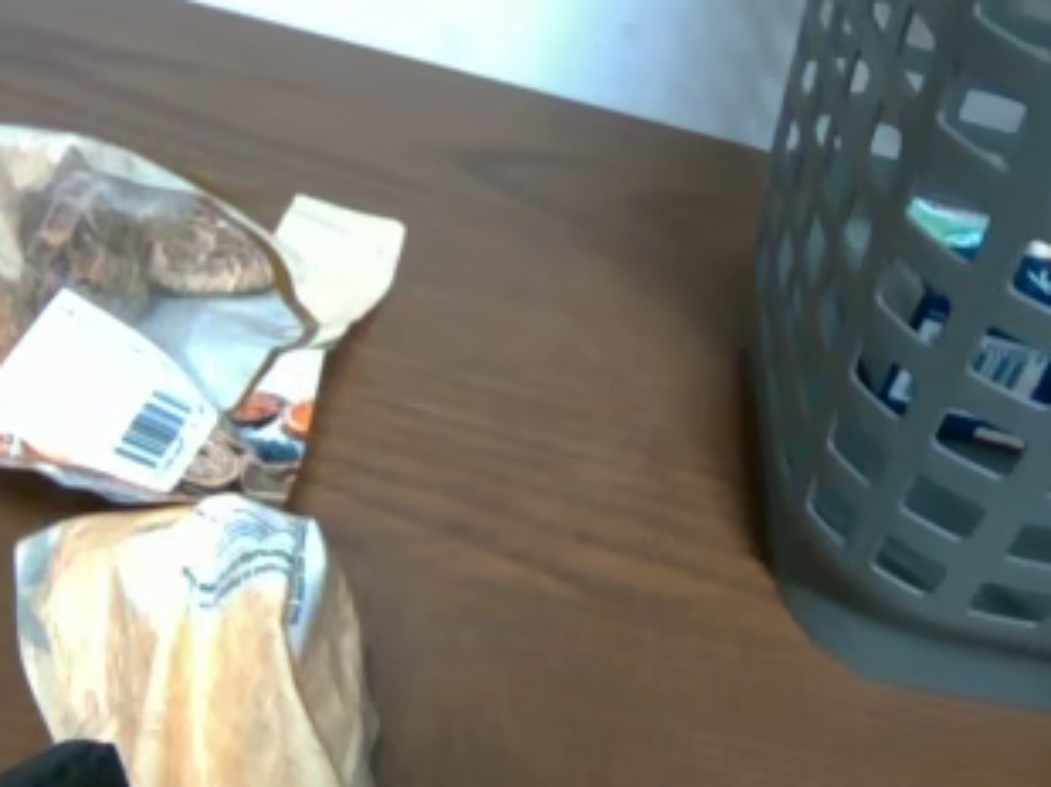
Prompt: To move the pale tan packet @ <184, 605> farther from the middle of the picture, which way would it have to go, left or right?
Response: left

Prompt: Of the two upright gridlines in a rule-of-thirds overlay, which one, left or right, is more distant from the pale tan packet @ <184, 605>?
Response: right

